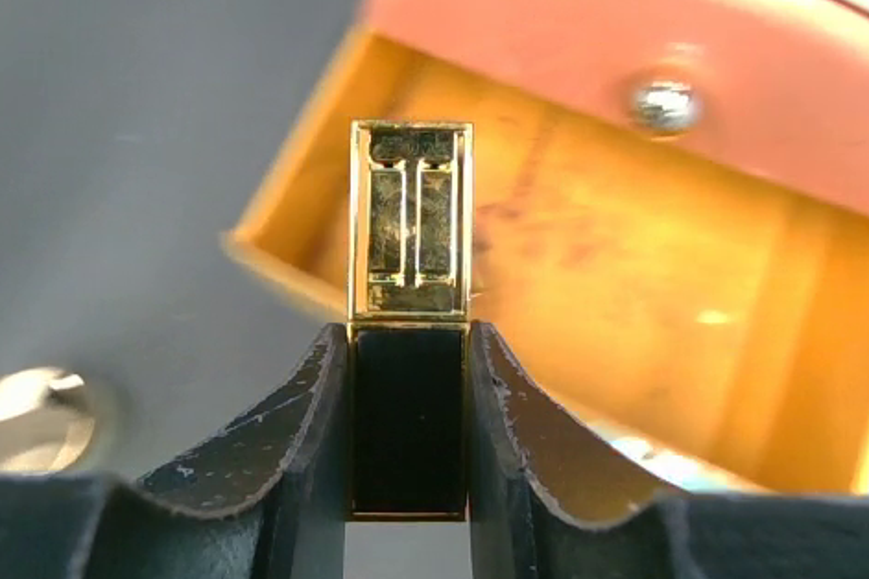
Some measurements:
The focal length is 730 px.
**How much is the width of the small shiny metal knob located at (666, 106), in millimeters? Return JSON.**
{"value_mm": 20}

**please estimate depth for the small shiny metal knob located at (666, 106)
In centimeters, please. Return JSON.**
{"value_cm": 21.7}

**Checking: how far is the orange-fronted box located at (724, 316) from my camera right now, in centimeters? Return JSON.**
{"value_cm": 31.1}

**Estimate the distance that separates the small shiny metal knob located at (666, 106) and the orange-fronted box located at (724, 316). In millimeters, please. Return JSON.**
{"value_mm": 131}

